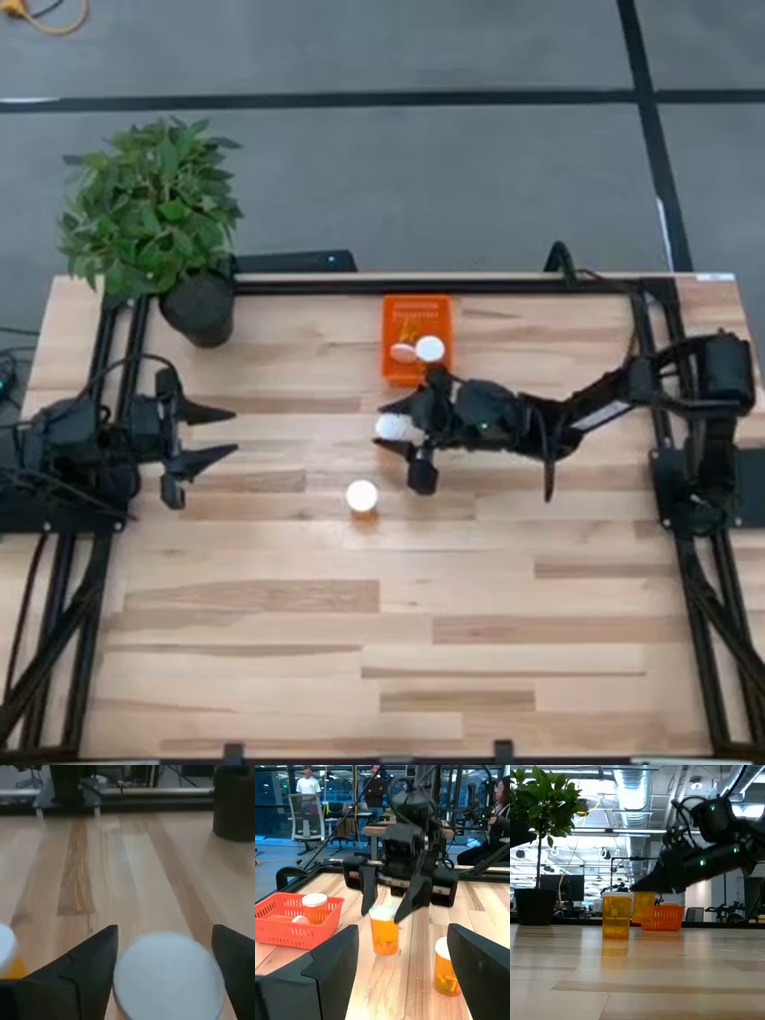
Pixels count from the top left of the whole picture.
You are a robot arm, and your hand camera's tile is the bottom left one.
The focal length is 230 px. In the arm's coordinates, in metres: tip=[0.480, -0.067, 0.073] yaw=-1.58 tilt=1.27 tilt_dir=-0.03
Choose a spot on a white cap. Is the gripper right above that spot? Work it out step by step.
White cap: pixel (166, 970)
Where the gripper would land: (150, 1017)
Error right in the picture ~ -0.003 m
Error up in the picture ~ -0.024 m, after correcting for the viewing angle (in raw pixels, the point is above the landing spot)
Picture right, in the arm's axes = (cos(yaw), sin(yaw)) = (cos(-1.58), sin(-1.58)) = (-0.009, -1.000)
Picture up, in the arm's axes = (-sin(yaw), cos(yaw)) = (1.000, -0.009)
Move = error right * picture right + error up * picture up = -0.003 * (-0.009, -1.000) + (-0.024) * (1.000, -0.009) = (-0.024, 0.003) m
Goal = tip + move = (0.480, -0.067) + (-0.024, 0.003) = (0.456, -0.064) m
Distance to move = sqrt((-0.024)**2 + 0.003**2) = 0.024 m
Lined up (within 0.02 m)? 0.024 >= 0.02, so no
